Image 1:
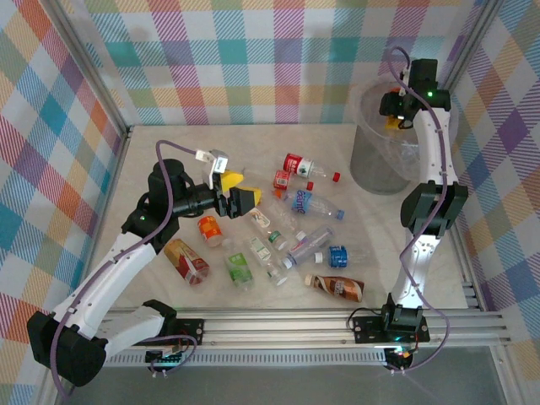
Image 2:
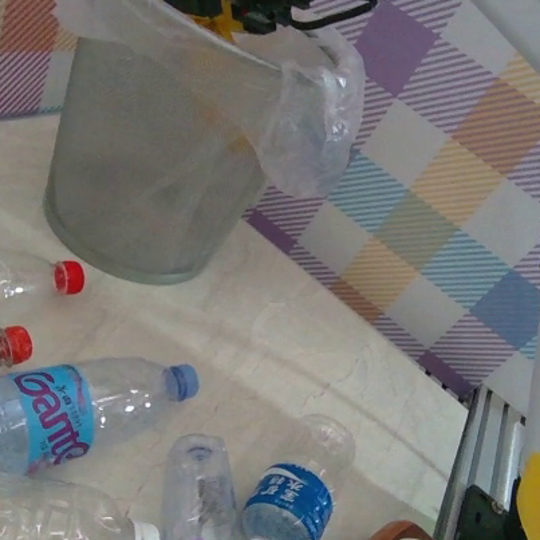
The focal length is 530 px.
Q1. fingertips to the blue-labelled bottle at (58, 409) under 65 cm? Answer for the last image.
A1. yes

